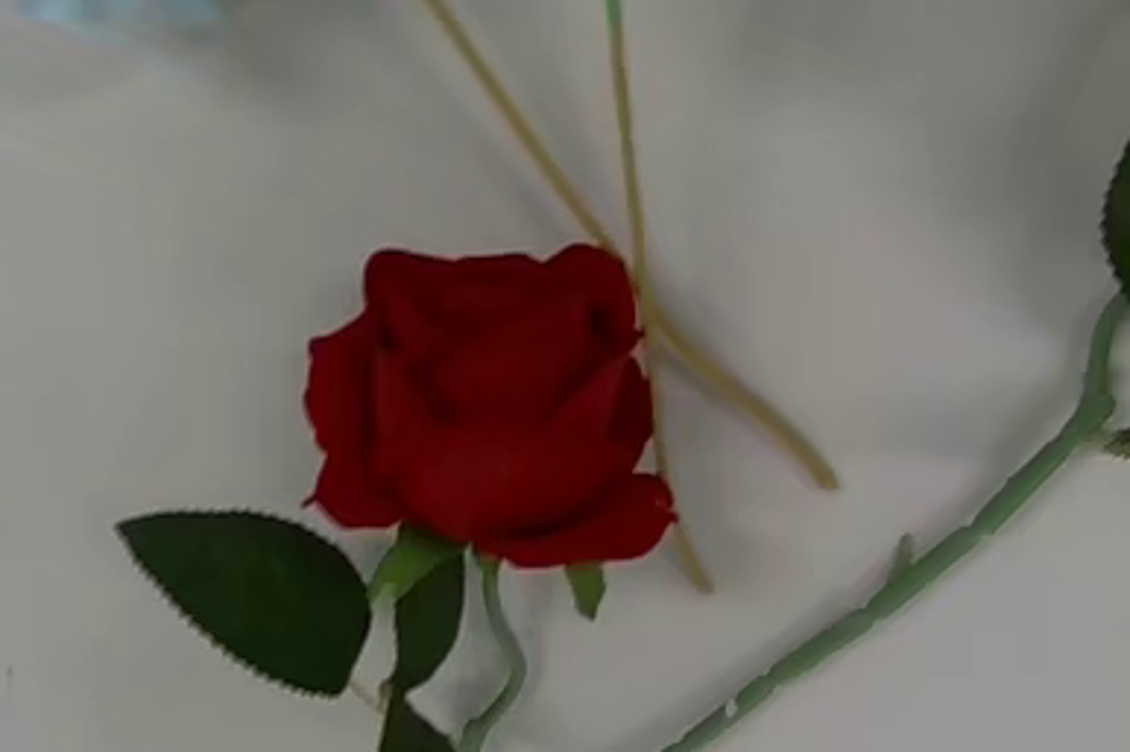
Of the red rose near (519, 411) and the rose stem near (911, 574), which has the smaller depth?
the red rose
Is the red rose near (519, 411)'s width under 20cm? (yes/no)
yes
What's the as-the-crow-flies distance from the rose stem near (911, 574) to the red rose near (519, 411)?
0.113m
